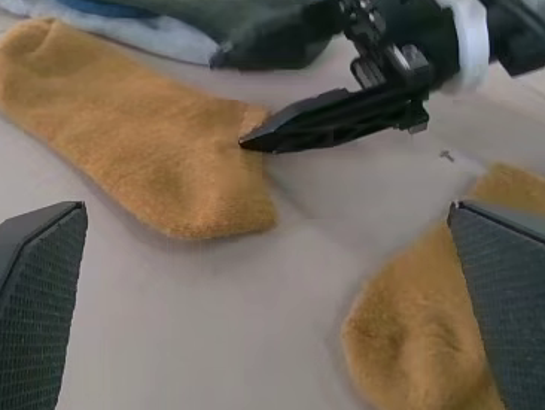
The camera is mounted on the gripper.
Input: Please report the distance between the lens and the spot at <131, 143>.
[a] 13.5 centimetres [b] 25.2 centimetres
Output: b
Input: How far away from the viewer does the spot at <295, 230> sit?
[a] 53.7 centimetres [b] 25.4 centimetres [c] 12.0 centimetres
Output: b
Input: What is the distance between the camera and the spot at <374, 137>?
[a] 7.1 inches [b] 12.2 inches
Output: b
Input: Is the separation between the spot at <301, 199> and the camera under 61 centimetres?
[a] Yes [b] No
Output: a
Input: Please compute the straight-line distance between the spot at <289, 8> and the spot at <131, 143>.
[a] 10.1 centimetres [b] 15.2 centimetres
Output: b
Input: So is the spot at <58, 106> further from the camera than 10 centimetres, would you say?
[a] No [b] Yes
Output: b
